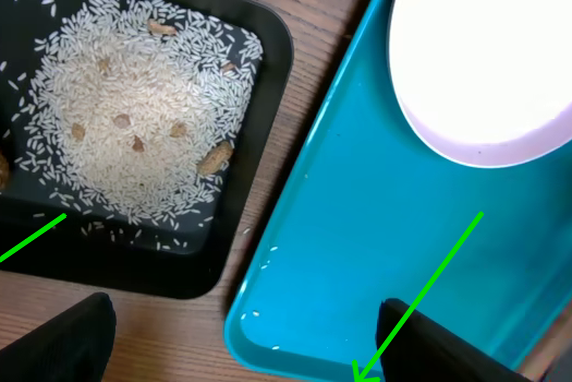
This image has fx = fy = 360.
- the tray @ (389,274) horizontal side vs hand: right
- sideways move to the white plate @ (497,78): right by 0.18 m
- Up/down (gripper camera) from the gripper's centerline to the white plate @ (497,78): up
